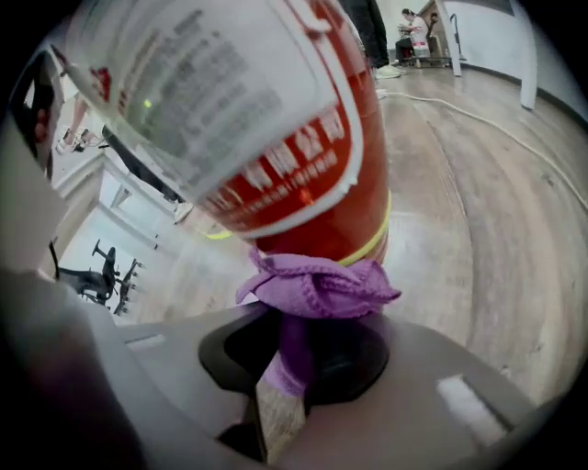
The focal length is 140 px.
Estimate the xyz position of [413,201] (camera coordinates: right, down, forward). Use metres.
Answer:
(0.133, -0.035, 0.130)

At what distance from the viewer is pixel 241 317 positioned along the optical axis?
7.1 cm

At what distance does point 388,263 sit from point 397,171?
0.433 feet

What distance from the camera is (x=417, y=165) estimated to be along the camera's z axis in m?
0.147

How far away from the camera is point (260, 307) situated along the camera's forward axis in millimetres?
90

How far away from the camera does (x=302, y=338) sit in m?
0.081

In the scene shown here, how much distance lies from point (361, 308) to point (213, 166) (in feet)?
0.332

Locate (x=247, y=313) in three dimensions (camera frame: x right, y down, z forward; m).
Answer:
(-0.031, 0.051, 0.076)

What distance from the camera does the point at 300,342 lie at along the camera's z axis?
0.259ft

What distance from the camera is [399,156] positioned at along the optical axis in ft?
0.558

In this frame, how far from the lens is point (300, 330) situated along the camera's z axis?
0.082 m

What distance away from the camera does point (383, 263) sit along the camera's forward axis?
0.125m

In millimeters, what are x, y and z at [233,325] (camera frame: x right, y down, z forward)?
(-34, 49, 61)

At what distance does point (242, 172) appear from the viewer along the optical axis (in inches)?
1.63
